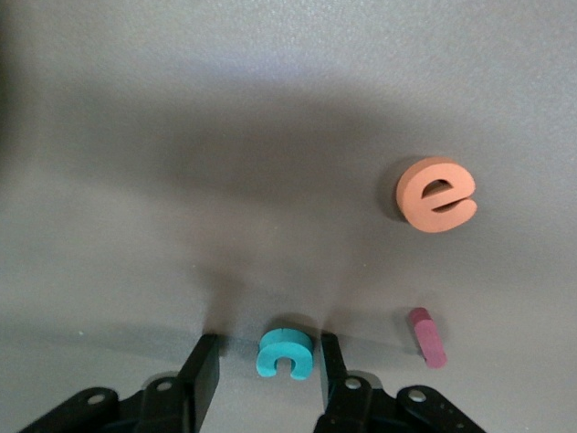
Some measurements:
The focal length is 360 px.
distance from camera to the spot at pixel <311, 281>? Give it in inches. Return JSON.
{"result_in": 5.5}
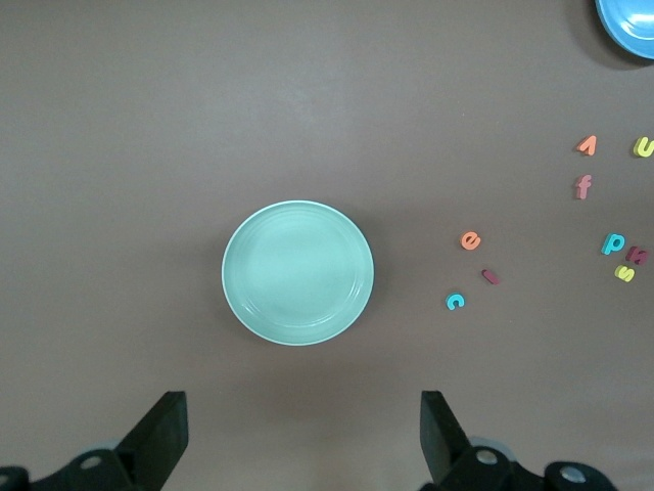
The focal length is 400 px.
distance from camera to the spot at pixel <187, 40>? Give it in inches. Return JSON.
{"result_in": 18.4}
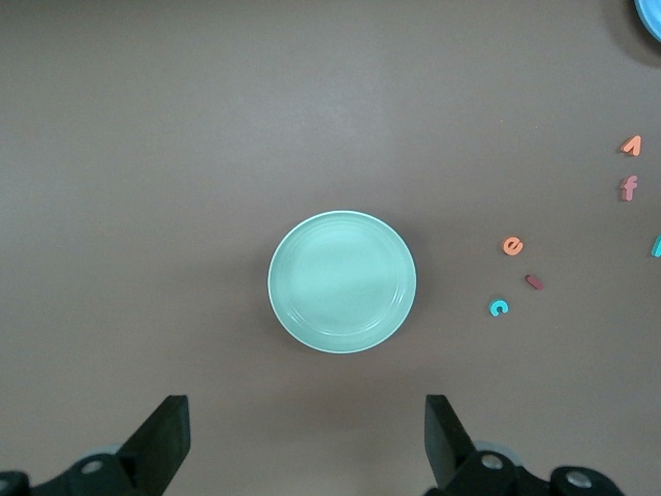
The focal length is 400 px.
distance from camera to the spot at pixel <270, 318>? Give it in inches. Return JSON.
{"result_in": 22.3}
